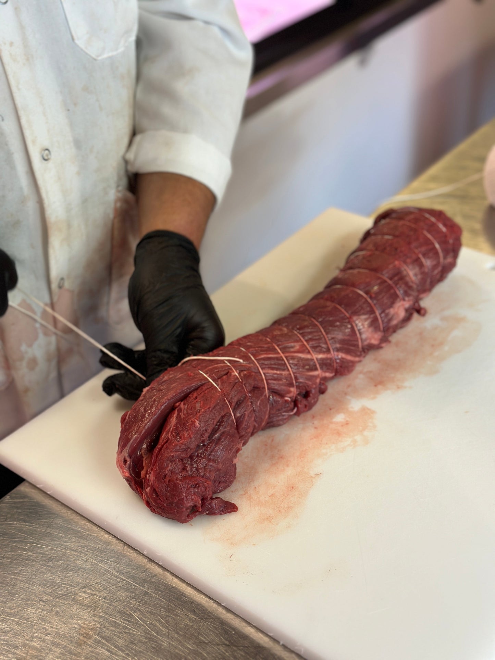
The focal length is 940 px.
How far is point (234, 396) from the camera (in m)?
0.917
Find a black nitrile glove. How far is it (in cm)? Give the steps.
Pixel: (164, 313)
Edge pixels: (135, 398), (184, 236)
Size in pixels = sqrt((184 - 135)**2 + (398 - 236)**2) = 169 px
Actual size ~ 18.1 cm
Distance from the camera = focal length * actual size / size in pixels = 940 * 18.1 / 169 = 100.7 cm
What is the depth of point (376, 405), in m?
0.997
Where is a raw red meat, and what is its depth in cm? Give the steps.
Pixel: (278, 366)
Edge pixels: (133, 488), (452, 221)
Size in pixels = sqrt((452 - 133)**2 + (488 - 221)**2) = 416 px
Actual size ~ 42.5 cm
Distance from the camera = focal length * actual size / size in pixels = 940 * 42.5 / 416 = 96.0 cm
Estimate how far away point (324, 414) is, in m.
0.989
